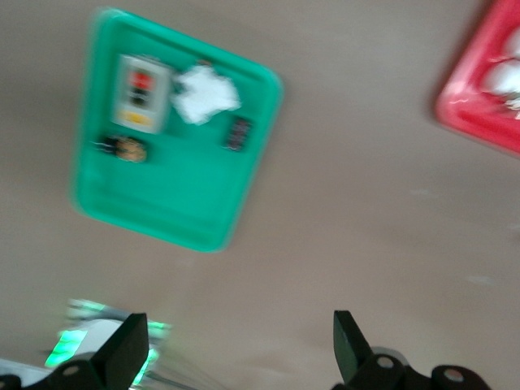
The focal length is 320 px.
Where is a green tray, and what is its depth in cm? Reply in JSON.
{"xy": [183, 197], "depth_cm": 55.3}
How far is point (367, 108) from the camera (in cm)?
48.1
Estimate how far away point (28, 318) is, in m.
0.695
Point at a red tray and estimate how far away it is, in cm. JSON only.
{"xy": [475, 113], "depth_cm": 47.5}
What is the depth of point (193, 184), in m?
0.543
